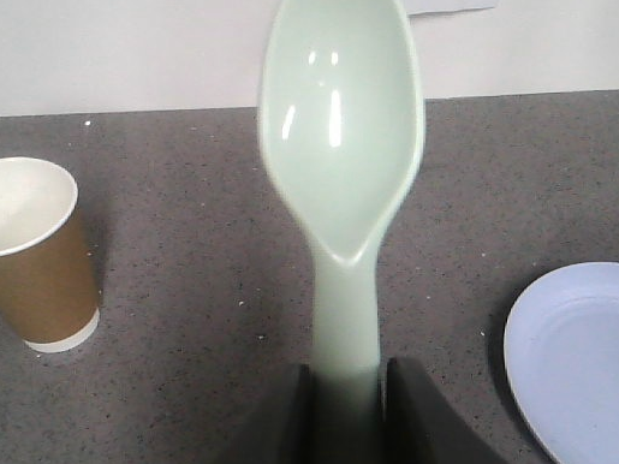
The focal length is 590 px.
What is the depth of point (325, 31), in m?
0.128
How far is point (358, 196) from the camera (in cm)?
12.5
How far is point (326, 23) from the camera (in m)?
0.128
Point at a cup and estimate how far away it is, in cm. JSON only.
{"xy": [34, 272], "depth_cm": 38.1}
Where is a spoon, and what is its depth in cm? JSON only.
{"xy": [340, 100], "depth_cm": 12.8}
